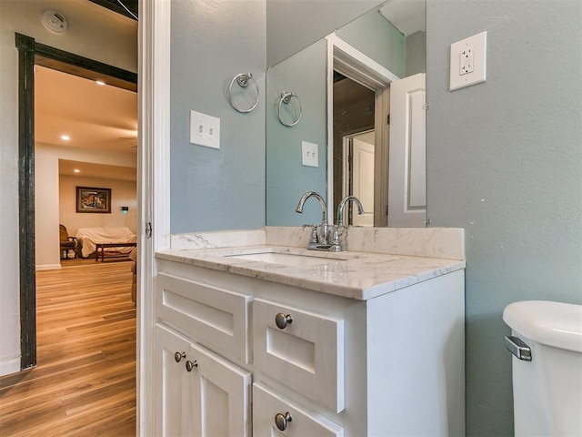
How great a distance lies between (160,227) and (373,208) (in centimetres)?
79

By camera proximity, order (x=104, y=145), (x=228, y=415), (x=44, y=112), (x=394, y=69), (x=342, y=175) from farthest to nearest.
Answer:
1. (x=104, y=145)
2. (x=44, y=112)
3. (x=342, y=175)
4. (x=394, y=69)
5. (x=228, y=415)

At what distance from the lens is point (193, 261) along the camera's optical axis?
0.89 m

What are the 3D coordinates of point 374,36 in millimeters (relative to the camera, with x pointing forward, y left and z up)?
(1118, -312, 681)

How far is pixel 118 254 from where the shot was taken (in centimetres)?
700

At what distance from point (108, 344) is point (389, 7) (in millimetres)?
2588

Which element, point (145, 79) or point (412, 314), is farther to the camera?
point (145, 79)

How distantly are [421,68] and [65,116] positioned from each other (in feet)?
16.1

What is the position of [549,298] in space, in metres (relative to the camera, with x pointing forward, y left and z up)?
(0.72, -0.62, -0.19)

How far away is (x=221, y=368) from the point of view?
0.75 metres

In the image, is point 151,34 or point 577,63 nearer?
point 577,63

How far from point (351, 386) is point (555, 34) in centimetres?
93

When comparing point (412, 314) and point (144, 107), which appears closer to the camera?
point (412, 314)

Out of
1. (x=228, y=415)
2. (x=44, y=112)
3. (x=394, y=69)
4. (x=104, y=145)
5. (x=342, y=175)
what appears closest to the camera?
(x=228, y=415)

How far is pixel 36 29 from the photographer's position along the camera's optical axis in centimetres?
190

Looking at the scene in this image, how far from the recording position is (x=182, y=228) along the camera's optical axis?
1162mm

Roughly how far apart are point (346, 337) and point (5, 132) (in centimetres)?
231

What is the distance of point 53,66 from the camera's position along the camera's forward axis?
2.08 meters

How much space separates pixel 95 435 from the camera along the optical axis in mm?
1265

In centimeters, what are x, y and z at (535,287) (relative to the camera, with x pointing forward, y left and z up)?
(74, -61, -17)

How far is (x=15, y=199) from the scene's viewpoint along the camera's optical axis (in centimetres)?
181

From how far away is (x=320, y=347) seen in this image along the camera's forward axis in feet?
1.73

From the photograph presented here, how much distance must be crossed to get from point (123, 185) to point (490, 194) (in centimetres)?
926
